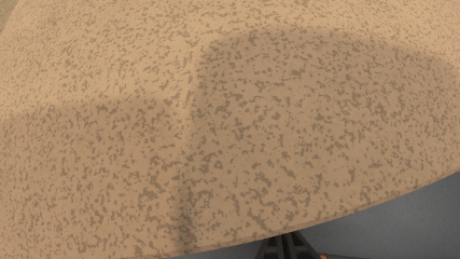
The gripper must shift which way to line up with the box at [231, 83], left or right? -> Left.
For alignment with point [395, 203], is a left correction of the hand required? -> No.
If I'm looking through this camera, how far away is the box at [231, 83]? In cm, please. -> 3.2 centimetres.
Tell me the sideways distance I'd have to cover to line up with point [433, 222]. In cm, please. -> Right: 10.5 centimetres.
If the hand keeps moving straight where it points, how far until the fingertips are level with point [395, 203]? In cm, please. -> 1.5 centimetres.
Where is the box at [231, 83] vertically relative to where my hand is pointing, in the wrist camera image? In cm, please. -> Up: 6.6 centimetres.
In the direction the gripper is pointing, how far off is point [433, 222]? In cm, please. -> 1.0 centimetres.
